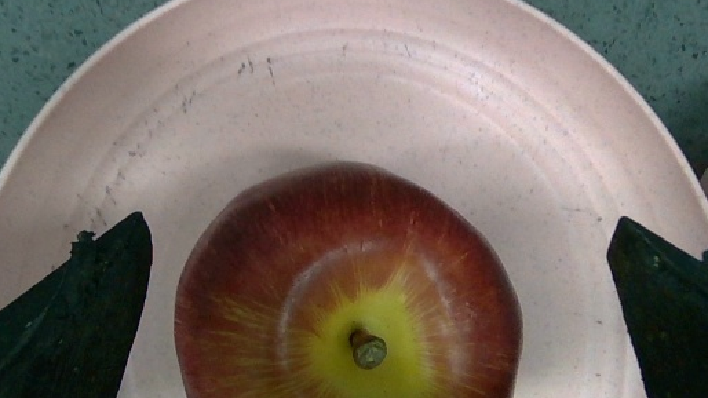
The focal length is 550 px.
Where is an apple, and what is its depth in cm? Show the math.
Pixel: (347, 314)
Edge pixels: (175, 310), (519, 310)
Size in pixels = 519 - 175 = 344 px
Real size ≈ 7.2 cm
Distance from the camera = focal length × real size / size in pixels = 550 × 7.2 / 344 = 11.5 cm
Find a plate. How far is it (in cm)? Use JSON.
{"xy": [409, 69], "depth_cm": 20.1}
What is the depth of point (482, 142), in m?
0.198
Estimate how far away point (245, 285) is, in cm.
10.6
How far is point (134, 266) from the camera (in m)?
0.092
